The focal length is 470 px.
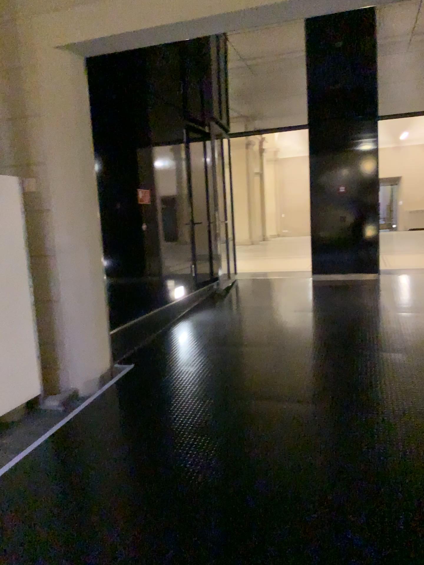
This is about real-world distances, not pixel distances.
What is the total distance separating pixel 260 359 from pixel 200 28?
9.11 ft

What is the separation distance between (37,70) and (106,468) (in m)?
3.21

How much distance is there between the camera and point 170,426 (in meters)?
3.19

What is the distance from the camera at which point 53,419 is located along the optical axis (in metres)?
3.62

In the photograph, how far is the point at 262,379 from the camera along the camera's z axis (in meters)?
3.84

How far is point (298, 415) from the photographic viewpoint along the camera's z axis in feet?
10.6

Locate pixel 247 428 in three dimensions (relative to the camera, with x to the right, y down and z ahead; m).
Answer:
(0.24, 0.99, 3.07)

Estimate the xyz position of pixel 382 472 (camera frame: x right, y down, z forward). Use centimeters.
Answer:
(91, 104, 250)

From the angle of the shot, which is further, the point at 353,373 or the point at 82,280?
the point at 82,280

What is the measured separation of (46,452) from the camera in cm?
303

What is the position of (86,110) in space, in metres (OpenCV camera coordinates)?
(-1.08, -1.44, 4.07)

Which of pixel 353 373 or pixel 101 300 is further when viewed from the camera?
pixel 101 300

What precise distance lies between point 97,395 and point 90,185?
1.82 m

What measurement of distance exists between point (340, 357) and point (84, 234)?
2.53 m

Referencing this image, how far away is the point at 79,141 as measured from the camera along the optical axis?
13.3 feet

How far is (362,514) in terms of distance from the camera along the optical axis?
219 cm

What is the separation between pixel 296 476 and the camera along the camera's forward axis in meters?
2.52

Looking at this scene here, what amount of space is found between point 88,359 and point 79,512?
6.41 feet

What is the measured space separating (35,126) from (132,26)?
1.17 meters

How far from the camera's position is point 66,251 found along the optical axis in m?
4.16
